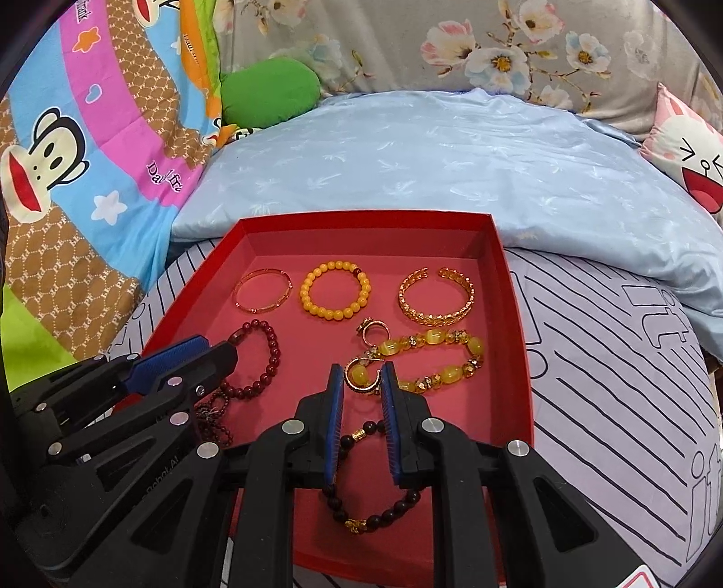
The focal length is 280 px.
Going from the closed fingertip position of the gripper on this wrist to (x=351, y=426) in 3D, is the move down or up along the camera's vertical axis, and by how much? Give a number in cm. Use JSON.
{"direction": "down", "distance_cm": 3.6}

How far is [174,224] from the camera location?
0.326 meters

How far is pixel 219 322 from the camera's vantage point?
22.9 cm

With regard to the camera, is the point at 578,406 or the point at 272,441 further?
the point at 578,406

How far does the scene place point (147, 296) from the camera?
279mm

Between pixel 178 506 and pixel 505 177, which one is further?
pixel 505 177

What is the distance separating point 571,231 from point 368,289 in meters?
0.204

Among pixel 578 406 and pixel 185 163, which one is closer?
pixel 578 406

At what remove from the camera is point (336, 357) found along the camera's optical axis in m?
0.191

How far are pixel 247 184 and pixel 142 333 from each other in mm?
245

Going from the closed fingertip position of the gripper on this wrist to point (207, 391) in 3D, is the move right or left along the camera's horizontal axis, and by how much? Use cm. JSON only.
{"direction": "left", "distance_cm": 7.0}

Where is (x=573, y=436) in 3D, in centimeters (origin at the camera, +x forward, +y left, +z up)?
(12.2, -13.0, -8.1)

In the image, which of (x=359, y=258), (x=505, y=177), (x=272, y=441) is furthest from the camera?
(x=505, y=177)

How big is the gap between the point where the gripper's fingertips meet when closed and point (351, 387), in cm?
4.5

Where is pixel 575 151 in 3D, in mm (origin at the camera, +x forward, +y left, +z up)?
(367, -415, 300)

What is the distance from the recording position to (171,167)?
0.393 m

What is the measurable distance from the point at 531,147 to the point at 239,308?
501 millimetres

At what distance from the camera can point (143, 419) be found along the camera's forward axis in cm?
6.7

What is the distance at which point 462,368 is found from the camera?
0.165 m

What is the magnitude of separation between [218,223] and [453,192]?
27.5 cm

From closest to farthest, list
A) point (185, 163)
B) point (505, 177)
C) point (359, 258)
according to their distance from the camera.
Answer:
point (359, 258)
point (505, 177)
point (185, 163)

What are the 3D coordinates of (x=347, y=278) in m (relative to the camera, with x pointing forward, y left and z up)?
(0.242, 0.014, 0.022)

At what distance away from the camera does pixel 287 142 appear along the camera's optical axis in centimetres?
48.5

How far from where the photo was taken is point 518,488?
0.163ft

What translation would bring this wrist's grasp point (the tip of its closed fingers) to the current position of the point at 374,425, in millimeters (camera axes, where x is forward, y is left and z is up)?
(19, -5, -32)

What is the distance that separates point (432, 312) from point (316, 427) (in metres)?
0.143

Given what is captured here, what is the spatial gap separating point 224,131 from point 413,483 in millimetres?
849
